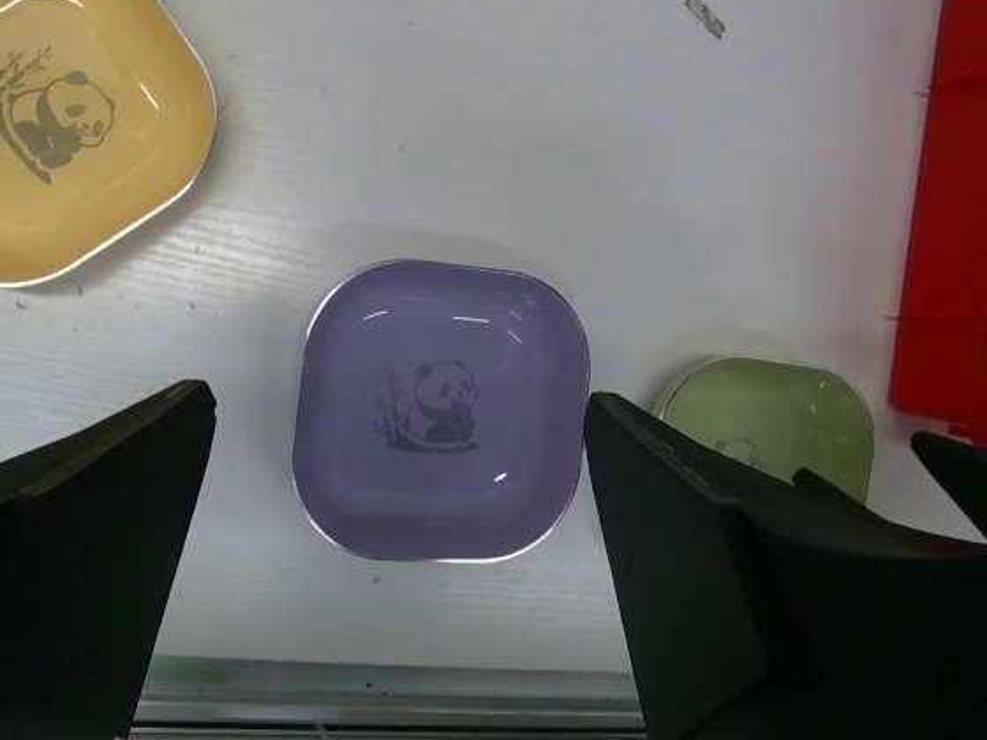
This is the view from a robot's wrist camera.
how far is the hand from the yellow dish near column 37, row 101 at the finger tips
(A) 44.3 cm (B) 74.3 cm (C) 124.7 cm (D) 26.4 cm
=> (D)
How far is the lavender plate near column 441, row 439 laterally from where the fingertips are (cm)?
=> Right 1.5 cm
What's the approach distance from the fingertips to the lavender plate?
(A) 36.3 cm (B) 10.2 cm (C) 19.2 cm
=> (B)
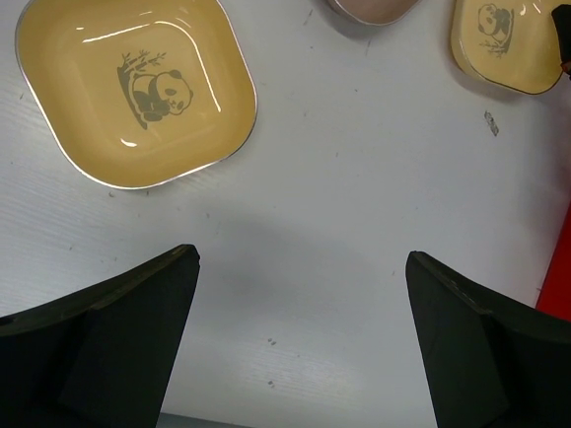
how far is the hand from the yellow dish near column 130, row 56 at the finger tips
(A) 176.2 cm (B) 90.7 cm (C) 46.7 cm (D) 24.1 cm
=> (D)
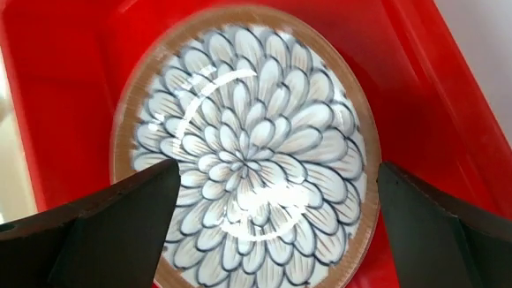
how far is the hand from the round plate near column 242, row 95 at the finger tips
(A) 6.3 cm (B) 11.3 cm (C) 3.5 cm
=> (B)
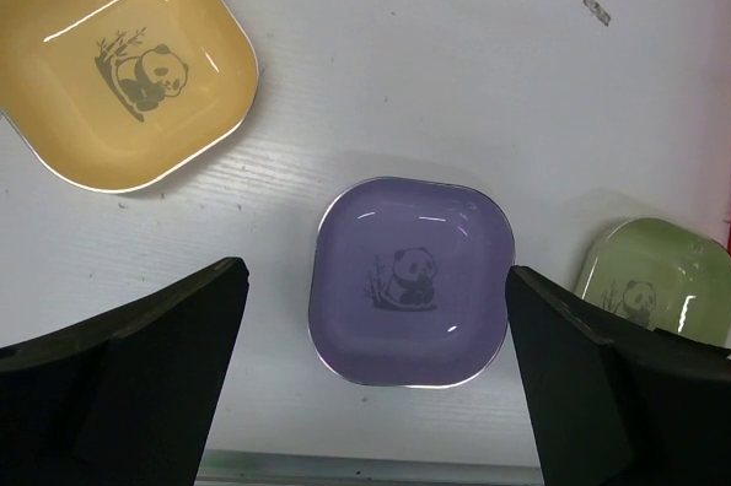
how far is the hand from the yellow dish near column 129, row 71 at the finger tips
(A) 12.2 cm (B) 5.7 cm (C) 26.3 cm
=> (C)
